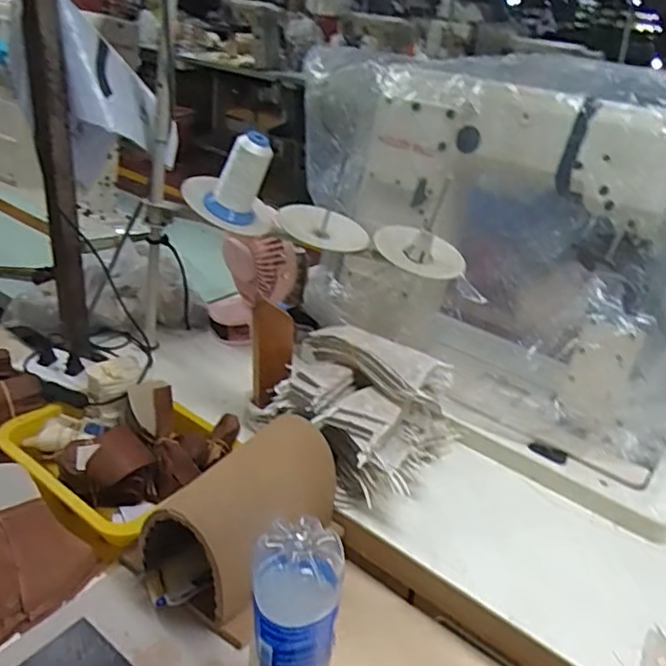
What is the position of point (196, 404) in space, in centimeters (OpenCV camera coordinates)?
(-18.5, 9.7, 82.3)

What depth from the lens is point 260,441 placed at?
2.049 feet

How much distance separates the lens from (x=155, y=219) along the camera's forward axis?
2.677ft

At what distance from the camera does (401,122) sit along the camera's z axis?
0.848 m

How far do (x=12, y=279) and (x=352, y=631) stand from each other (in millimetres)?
839

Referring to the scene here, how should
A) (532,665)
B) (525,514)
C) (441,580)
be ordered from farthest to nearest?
1. (525,514)
2. (441,580)
3. (532,665)

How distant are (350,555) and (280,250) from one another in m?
0.447

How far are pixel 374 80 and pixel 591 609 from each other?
28.38 inches

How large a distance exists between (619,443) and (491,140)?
1.412ft

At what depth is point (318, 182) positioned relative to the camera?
3.193 feet

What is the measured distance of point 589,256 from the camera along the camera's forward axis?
0.760 m

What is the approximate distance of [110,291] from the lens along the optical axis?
0.940 metres

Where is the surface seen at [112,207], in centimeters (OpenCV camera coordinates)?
(-47.9, -27.2, 131.7)

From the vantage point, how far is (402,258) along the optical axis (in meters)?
0.814

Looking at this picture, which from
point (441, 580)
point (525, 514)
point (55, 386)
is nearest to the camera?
point (441, 580)

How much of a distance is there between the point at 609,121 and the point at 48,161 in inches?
26.79

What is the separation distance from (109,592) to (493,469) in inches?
18.06

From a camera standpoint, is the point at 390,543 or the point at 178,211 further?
the point at 178,211

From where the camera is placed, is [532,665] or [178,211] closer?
[532,665]

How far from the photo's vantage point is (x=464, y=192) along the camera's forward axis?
33.06 inches

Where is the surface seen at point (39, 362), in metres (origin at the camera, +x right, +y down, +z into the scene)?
(-0.407, 0.041, 0.841)

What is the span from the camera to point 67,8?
0.693 m

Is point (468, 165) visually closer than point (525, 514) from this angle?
No
